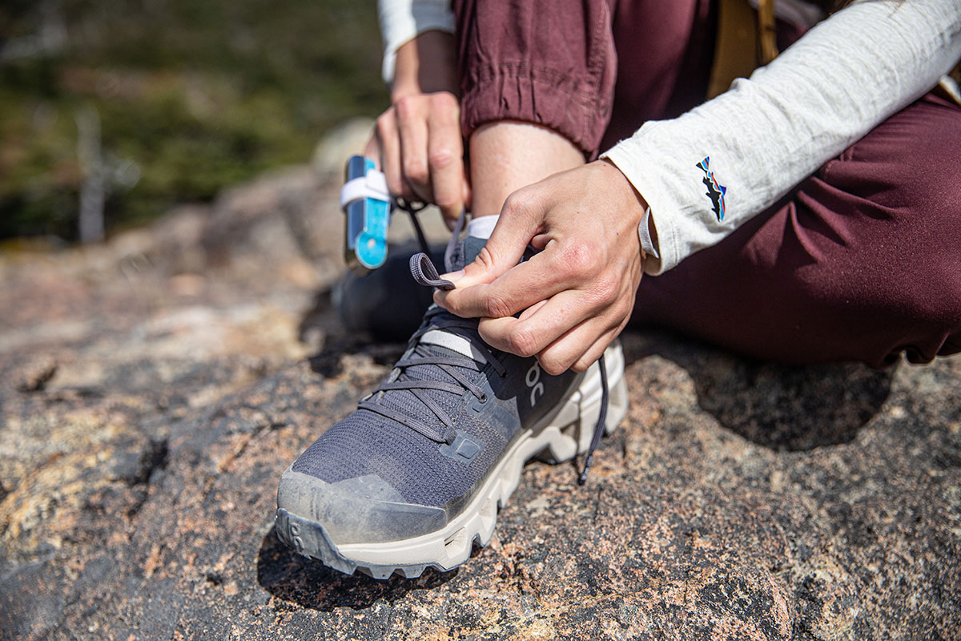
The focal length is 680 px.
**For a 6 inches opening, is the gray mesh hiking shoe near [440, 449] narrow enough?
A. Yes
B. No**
A

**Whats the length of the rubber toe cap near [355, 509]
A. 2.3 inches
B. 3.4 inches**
B

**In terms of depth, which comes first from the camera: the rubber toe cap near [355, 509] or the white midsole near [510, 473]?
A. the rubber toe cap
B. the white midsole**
A

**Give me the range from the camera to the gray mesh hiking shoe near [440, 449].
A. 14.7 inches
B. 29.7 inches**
A

